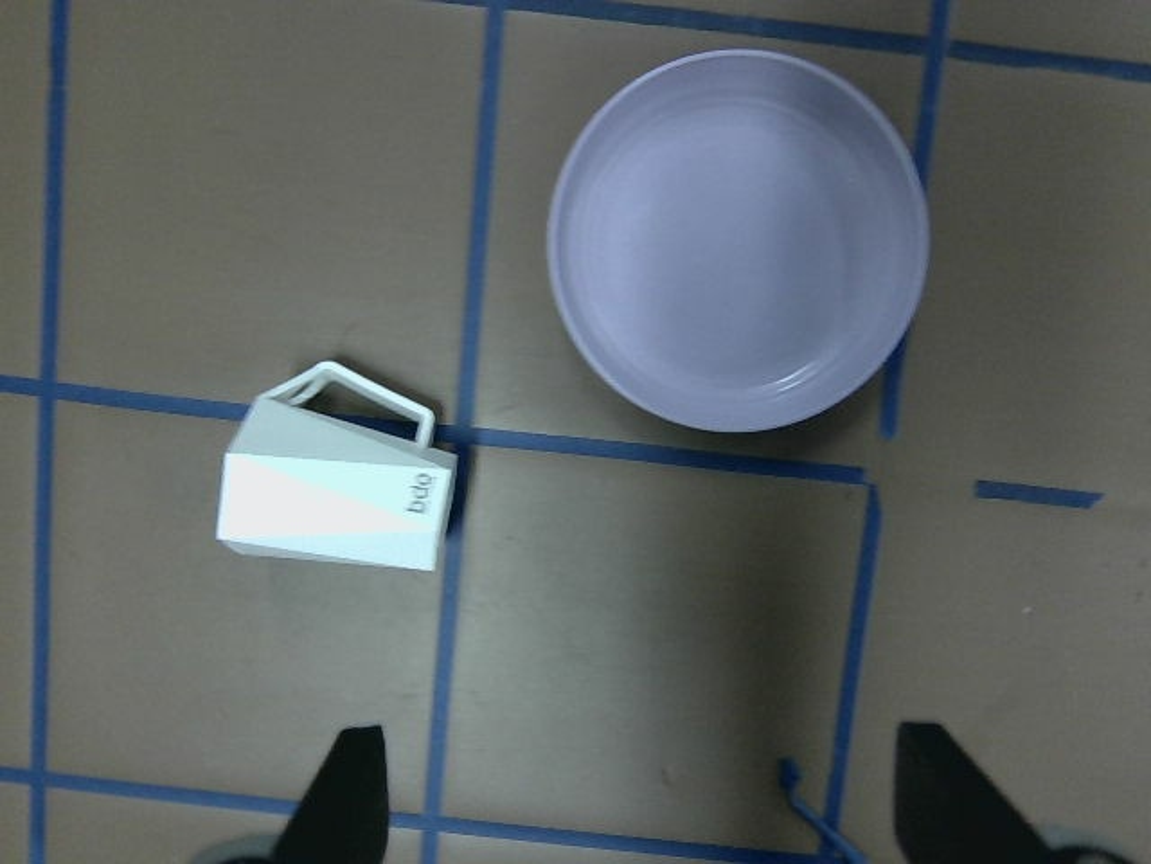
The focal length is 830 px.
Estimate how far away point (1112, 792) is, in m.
0.502
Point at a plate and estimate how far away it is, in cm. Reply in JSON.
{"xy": [738, 224], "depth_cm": 46.0}
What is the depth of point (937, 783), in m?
0.129
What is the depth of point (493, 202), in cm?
46.4
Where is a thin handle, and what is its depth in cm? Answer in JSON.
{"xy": [326, 373], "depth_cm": 46.4}
